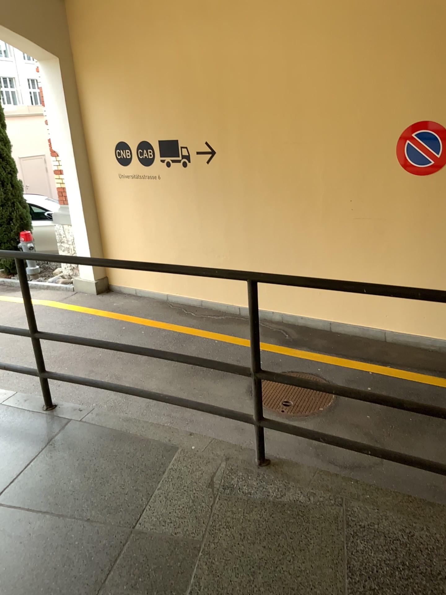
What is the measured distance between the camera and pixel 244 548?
73.2 inches

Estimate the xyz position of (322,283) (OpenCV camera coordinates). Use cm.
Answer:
(41, -3, 202)

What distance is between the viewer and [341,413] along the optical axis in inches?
162

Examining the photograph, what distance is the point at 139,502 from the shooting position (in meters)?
2.12

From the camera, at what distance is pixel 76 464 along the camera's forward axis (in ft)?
7.76

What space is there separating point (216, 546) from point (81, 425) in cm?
113

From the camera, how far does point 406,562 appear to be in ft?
5.78

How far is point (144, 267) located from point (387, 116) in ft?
12.0

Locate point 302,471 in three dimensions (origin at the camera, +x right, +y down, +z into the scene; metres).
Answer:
(0.36, 0.82, 2.23)

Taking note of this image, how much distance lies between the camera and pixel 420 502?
2043 millimetres

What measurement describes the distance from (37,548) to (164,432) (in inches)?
33.1

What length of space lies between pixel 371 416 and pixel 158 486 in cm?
234

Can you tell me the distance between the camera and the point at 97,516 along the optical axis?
2.06 meters

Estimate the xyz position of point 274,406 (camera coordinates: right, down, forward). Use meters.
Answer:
(0.46, 1.02, 4.36)

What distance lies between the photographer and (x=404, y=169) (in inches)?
190

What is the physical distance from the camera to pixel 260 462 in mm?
2297

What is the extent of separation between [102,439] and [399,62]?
13.8 ft
